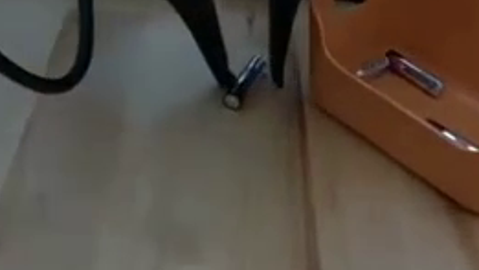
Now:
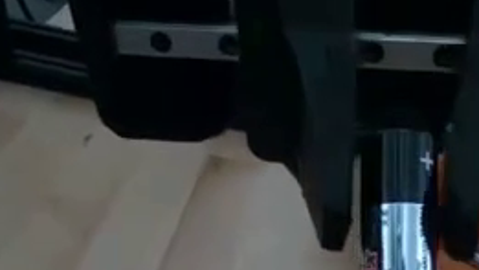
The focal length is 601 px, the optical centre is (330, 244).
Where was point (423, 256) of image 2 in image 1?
moved
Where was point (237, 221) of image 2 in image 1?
[120, 80]
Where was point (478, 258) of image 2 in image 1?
[434, 85]
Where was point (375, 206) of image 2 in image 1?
moved
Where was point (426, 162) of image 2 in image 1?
moved
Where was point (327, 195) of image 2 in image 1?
moved
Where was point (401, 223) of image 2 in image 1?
moved
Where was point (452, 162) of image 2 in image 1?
moved
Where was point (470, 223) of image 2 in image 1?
moved
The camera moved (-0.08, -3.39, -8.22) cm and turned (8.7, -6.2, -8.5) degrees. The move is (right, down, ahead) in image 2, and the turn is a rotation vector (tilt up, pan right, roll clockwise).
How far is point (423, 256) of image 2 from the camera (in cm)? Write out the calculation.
In image 1: it moved, so can't triangulate
Estimated depth ≈ 10.2 cm
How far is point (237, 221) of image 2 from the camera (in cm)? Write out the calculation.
In image 1: (120, 80)
Lens distortion: small
Corrected for the turn = (120, 80) rotated by (-8.7, 6.2, 8.5) degrees = (214, 155)
Shift in y = 155 - 221 = -66 px
Pixels from centre = 155 - 244 = -89 px
Depth = (focal length * move down - pixels from centre * move ahead) / shift = (601 * (-3.39) - (-89) * (-8.22)) / (-66) = (-2037.39 - 731.58) / (-66) = -2768.97 / (-66) = 42.0 cm
